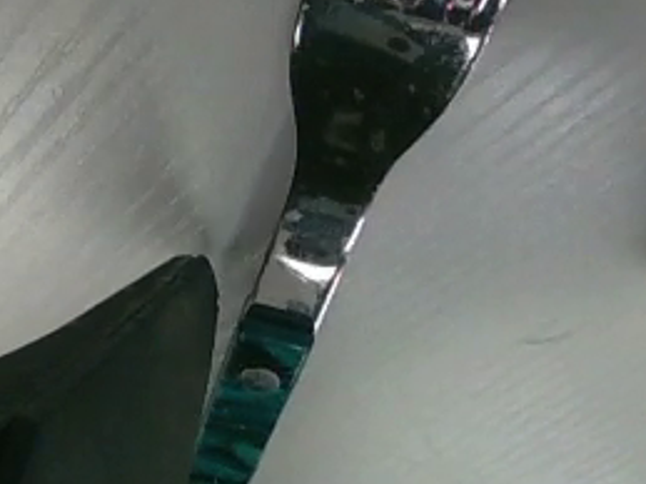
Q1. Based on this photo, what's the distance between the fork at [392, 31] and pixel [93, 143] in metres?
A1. 0.048

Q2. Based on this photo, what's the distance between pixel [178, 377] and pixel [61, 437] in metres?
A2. 0.038

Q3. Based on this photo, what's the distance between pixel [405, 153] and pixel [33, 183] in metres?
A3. 0.055

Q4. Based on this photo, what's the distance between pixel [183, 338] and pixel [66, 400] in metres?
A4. 0.040

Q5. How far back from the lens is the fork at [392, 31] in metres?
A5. 0.119

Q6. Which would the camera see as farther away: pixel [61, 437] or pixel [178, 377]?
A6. pixel [178, 377]

